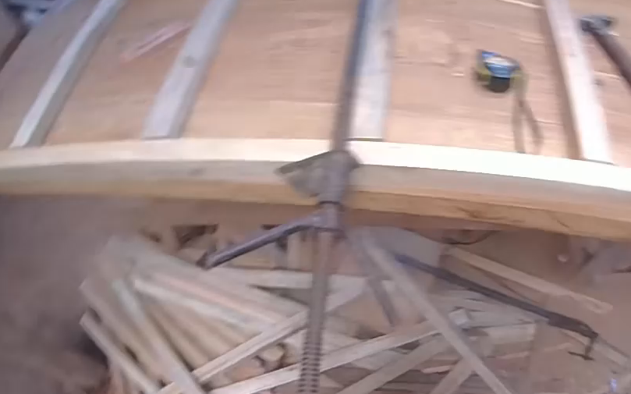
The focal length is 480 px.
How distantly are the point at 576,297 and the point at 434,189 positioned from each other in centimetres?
115.1

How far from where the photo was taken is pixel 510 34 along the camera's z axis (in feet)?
2.341

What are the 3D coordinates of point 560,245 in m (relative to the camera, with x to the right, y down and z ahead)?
(0.928, 0.166, 1.652)

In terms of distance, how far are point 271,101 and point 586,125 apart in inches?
16.90

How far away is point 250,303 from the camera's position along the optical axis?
1.486m

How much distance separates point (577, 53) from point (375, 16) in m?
0.304

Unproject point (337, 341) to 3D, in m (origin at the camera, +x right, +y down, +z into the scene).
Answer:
(0.065, 0.457, 1.476)

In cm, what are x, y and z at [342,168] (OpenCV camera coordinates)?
(2.9, -3.1, 53.0)

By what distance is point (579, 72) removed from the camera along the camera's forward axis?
23.36 inches

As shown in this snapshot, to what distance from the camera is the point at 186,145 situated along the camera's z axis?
591 millimetres

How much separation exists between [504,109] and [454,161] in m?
0.160

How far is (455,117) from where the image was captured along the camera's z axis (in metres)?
0.629

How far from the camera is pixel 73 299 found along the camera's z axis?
5.961 feet

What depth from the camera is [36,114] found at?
2.451ft

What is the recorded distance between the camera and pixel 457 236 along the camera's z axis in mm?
1661

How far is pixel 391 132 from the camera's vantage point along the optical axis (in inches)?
24.47
